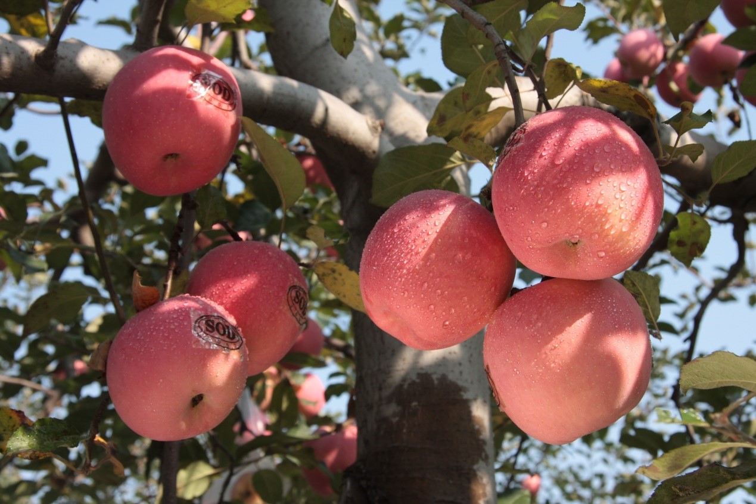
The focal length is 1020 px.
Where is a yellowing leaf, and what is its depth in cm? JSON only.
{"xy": [619, 96], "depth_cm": 53.4}
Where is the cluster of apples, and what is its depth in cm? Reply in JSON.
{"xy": [553, 233], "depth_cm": 48.0}
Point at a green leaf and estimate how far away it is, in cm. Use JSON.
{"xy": [683, 459], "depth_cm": 55.9}
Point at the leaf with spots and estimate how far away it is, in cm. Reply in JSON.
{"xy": [688, 237], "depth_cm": 69.2}
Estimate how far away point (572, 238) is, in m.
0.48
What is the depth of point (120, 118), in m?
0.61
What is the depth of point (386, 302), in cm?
52.2
